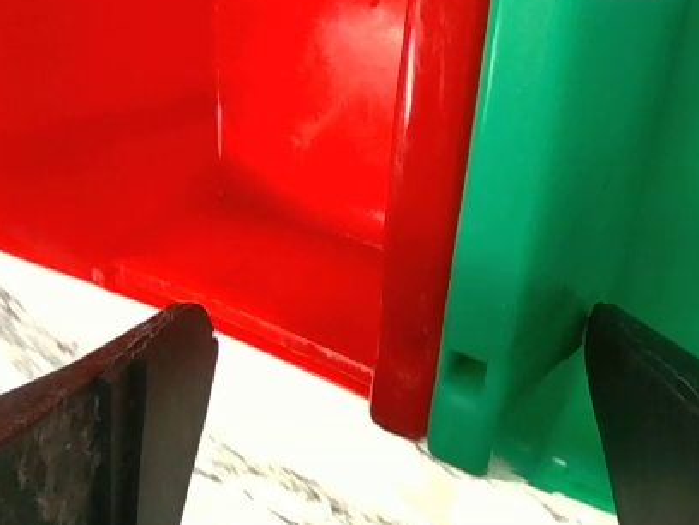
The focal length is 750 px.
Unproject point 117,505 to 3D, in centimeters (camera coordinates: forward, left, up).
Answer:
(10.9, 3.2, -3.4)

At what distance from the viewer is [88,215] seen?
190mm

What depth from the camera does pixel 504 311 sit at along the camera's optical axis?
0.104m

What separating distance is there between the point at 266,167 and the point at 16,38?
0.071 m

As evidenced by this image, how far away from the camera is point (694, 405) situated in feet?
0.288

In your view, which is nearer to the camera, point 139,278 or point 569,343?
point 569,343

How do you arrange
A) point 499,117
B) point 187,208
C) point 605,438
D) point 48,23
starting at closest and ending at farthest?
point 499,117
point 605,438
point 48,23
point 187,208

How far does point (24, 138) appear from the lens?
173 millimetres

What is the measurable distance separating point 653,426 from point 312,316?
8.3 centimetres

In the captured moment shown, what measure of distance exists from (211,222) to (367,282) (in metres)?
0.052

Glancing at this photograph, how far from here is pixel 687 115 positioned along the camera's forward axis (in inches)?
5.76

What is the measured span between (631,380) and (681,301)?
0.058m

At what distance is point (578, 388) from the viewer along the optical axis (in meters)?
0.150

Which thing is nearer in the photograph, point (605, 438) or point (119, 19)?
point (605, 438)

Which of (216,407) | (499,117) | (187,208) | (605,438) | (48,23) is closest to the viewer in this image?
(499,117)

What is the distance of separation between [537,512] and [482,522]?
0.020 metres

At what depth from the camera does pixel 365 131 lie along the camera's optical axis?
0.620ft

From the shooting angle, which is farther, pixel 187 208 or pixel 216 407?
pixel 216 407

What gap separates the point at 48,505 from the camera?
0.090 meters

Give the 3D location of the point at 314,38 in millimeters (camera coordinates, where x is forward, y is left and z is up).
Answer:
(188, 9, 57)

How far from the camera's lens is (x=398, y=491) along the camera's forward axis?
0.777 ft

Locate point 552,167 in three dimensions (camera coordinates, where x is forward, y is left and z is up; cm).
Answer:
(9.6, -2.7, 1.3)

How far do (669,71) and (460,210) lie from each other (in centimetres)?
7.0
